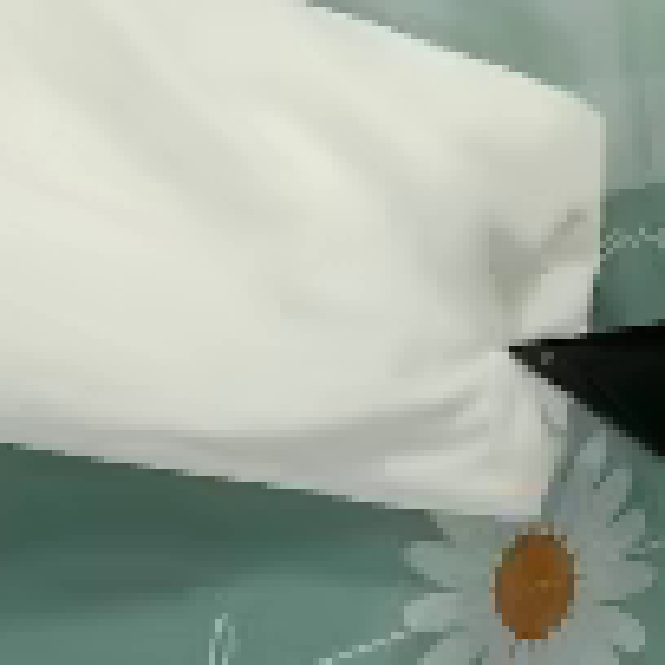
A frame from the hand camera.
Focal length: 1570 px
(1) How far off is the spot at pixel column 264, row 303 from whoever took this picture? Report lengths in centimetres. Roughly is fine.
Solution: Approximately 49 centimeters
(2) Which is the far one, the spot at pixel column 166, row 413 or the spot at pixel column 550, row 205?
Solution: The spot at pixel column 550, row 205
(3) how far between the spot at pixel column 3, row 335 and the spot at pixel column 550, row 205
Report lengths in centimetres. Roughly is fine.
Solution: Approximately 21 centimeters
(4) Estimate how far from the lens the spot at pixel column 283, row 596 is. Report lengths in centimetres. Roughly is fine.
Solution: Approximately 50 centimeters
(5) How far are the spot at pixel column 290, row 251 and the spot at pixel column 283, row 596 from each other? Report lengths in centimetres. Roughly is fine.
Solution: Approximately 11 centimeters
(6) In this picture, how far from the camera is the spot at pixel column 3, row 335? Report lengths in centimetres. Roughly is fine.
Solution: Approximately 44 centimeters
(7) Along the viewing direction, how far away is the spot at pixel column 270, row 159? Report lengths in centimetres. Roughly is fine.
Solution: Approximately 50 centimeters
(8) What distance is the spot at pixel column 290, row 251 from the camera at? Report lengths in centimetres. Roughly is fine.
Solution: Approximately 50 centimeters
